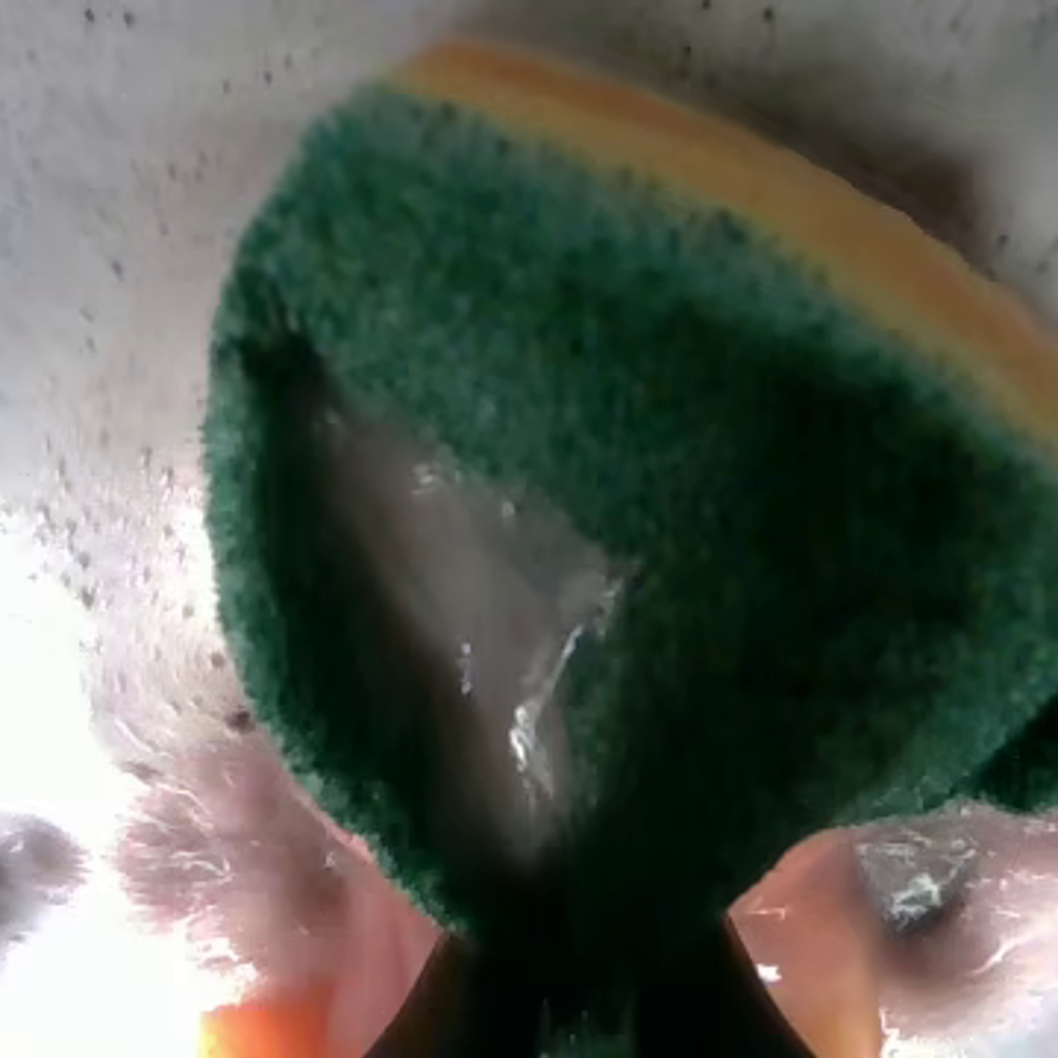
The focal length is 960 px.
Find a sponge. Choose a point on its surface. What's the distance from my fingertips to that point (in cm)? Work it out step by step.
Where the fingertips would meet: pixel (591, 869), depth ~ 9.5 cm
Sponge: pixel (774, 559), depth ~ 7.1 cm
Ahead = object depth - fingertip depth = 7.1 - 9.5 = -2.4 cm
Right of the fingertips ~ 1.4 cm
Down from the fingertips ~ -3.2 cm
Total distance = sqrt(ahead**2 + right**2 + down**2) = sqrt((-2.4)**2 + 1.4**2 + (-3.2)**2) = 4.2 cm
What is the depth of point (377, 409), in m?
0.074
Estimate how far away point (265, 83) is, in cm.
7.2
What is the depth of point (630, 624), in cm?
7.5
